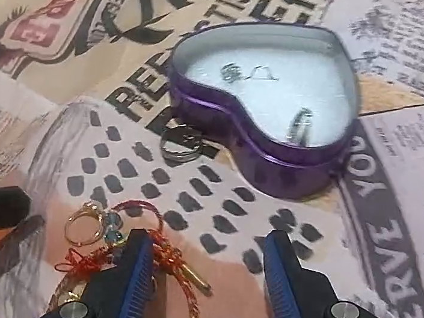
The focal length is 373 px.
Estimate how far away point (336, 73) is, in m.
0.186
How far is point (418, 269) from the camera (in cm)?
13.8
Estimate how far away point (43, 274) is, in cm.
13.6
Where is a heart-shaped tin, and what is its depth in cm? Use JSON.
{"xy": [270, 162], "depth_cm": 15.7}
